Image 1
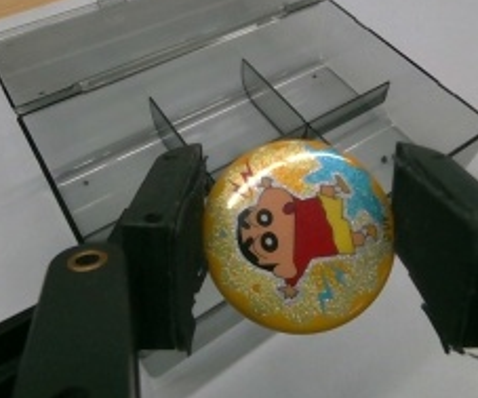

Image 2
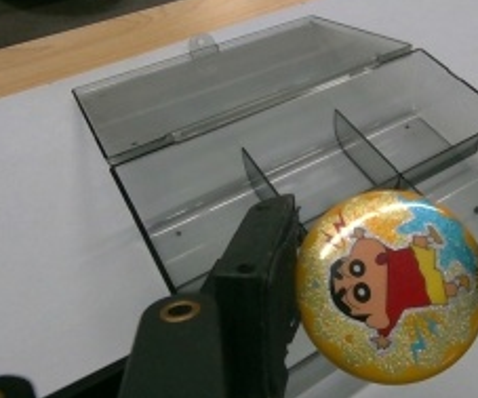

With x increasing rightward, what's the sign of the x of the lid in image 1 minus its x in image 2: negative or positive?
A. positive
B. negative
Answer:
B. negative
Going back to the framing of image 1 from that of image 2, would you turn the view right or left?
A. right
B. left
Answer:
A. right
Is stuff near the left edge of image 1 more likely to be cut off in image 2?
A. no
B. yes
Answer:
A. no
